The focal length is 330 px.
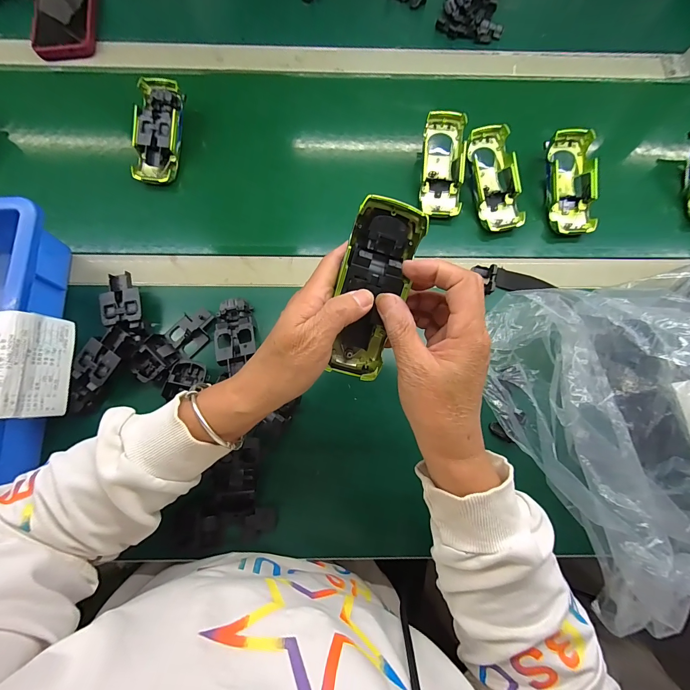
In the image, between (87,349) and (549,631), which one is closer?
(549,631)

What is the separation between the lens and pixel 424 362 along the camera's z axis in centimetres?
22.1

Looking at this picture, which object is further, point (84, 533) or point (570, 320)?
point (570, 320)

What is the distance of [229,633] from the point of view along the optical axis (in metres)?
0.205

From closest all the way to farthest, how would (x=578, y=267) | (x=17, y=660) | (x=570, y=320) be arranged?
(x=17, y=660) → (x=570, y=320) → (x=578, y=267)

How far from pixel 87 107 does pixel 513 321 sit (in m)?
0.731

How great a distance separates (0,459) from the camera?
296 millimetres

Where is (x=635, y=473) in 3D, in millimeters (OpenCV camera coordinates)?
(262, 116, 299)

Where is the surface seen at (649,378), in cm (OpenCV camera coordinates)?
(31.4, 3.4, 34.1)

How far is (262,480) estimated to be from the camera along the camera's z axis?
1.140ft

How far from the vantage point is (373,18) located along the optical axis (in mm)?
539

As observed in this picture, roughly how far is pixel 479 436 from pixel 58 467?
30.4 centimetres

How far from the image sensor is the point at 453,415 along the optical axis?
0.216m

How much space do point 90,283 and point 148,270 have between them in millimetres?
78

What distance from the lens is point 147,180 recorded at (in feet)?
1.447

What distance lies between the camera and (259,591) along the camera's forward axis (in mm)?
243

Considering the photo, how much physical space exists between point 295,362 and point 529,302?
280mm

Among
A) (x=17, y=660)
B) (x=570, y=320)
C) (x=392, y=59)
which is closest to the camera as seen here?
(x=17, y=660)

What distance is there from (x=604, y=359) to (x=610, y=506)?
0.551 ft

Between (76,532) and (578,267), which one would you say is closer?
(76,532)

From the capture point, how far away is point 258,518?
0.338 meters

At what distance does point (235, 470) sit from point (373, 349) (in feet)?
0.633

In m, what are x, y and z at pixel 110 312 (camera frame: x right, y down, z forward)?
(-0.264, -0.037, 0.373)
